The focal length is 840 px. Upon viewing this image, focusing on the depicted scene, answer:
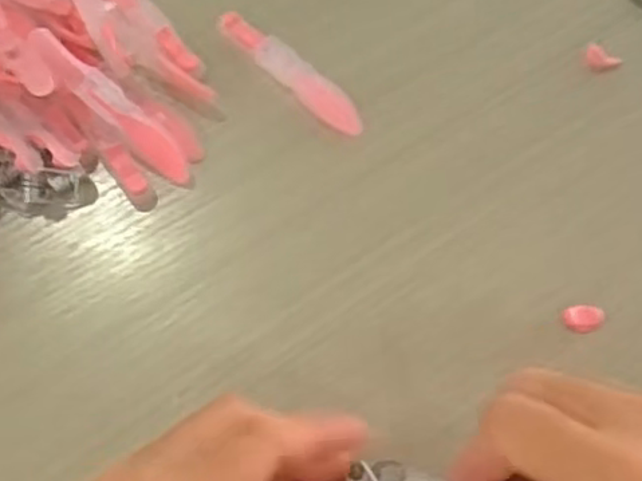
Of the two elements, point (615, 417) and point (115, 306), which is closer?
point (615, 417)

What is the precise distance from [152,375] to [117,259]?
49 millimetres

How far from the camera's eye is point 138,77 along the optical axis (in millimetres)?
342

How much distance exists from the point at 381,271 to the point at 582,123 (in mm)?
111

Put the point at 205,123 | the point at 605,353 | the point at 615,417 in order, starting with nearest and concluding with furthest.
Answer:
the point at 615,417
the point at 605,353
the point at 205,123

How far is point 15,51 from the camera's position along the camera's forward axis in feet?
1.068

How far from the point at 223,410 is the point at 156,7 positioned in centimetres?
19.2

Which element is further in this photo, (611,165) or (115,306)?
(611,165)

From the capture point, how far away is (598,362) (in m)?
0.306

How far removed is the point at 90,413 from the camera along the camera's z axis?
0.297 meters

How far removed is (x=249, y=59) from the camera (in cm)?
35.7

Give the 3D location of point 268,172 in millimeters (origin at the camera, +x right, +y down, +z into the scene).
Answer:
(-21, -28, 339)

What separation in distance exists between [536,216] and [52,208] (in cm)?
19.2

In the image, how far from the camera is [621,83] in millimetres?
364

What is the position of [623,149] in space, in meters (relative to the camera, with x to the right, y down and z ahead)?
(0.126, -0.038, 0.351)

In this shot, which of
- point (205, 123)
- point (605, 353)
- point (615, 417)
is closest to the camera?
point (615, 417)

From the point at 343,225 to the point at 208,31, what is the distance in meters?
0.107

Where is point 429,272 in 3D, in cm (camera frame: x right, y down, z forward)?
(4.2, 1.2, 32.2)

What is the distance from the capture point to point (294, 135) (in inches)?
13.53

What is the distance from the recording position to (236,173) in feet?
1.106

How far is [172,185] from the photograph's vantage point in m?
0.333

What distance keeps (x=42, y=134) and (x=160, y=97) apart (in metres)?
0.049
